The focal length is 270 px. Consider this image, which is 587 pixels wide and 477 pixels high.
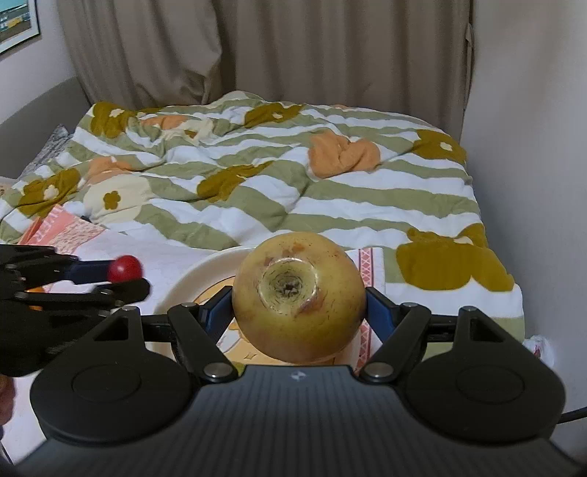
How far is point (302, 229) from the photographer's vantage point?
2.027 ft

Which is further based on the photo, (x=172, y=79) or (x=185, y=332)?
(x=172, y=79)

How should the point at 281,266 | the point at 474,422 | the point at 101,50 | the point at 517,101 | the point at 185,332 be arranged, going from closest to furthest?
1. the point at 474,422
2. the point at 185,332
3. the point at 281,266
4. the point at 517,101
5. the point at 101,50

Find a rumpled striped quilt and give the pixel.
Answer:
[257, 184]

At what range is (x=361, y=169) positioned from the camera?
0.758m

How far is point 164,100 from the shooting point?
3.970 feet

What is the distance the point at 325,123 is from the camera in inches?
36.78

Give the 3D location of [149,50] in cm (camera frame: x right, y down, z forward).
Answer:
(-73.3, -87.0, 101.2)

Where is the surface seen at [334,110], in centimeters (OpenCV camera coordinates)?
(15.0, -46.7, 104.5)

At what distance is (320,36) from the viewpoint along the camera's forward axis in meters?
0.995

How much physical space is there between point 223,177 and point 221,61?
30.20 inches

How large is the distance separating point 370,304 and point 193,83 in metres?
1.409

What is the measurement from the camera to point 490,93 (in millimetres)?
706

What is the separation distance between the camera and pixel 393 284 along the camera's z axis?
0.425 metres

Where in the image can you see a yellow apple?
[299,297]

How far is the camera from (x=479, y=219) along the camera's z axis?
55.5cm

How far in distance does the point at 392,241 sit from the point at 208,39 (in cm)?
112.1

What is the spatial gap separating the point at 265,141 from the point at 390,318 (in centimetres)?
85.7

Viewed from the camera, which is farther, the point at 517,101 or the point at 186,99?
the point at 186,99
